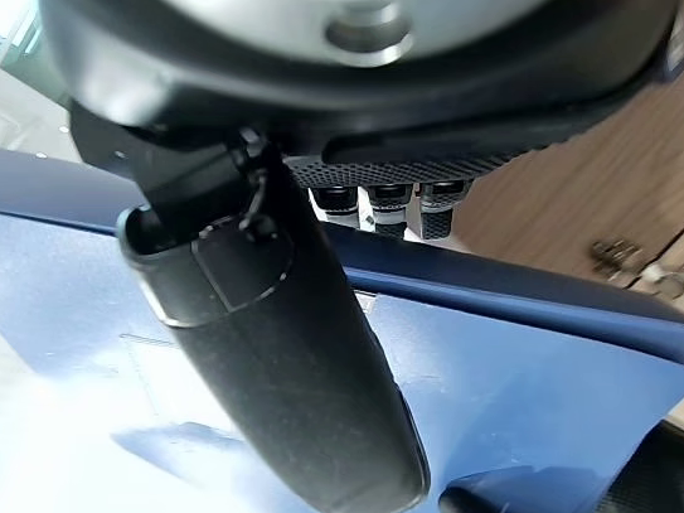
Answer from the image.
Distance of the spot at pixel (507, 406) from the lens?
Answer: 14.5 cm
Taking the spot at pixel (304, 483) as the closer one, how much farther is the spot at pixel (593, 353)?
Answer: 4.9 cm
The spot at pixel (406, 169) and the spot at pixel (510, 490): which one is nearer to the camera?
Answer: The spot at pixel (406, 169)
Is the spot at pixel (329, 451) more than 3 cm from where the picture was taken? (Y/N)
Answer: Y
